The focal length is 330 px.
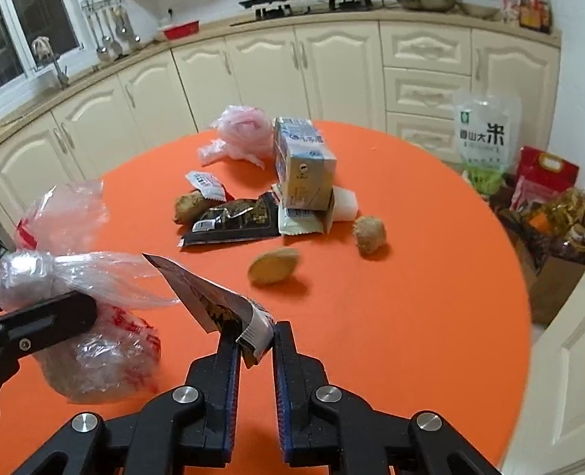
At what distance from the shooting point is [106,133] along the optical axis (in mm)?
1338

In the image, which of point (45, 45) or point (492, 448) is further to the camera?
point (45, 45)

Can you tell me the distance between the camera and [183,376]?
0.593 ft

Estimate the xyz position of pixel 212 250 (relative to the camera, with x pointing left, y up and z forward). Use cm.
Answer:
(6.7, -1.1, 26.7)

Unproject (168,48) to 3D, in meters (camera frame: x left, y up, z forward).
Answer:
(0.683, 1.116, 1.560)

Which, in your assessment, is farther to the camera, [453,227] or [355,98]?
[355,98]

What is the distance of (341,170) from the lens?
13.01 inches

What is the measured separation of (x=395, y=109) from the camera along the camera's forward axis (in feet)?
4.60

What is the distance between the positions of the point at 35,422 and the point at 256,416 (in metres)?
0.17

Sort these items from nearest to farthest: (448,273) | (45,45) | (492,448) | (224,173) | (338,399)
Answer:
(338,399) → (492,448) → (448,273) → (224,173) → (45,45)

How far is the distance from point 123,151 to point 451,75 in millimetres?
1608

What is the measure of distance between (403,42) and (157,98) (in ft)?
4.27

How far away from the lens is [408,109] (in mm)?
1368

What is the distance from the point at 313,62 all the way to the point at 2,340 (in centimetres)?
159.3

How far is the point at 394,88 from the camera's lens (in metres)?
1.33

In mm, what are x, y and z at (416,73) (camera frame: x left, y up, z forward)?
(-565, 719, 1234)

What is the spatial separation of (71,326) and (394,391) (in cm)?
16.6

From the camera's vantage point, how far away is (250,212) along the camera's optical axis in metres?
0.28

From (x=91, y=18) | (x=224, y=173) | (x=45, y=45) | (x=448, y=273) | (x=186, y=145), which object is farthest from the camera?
(x=91, y=18)

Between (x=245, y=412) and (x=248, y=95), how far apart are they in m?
1.74

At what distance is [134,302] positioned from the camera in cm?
13.0

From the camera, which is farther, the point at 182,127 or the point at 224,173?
the point at 182,127

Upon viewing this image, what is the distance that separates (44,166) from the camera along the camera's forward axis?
107.2 cm
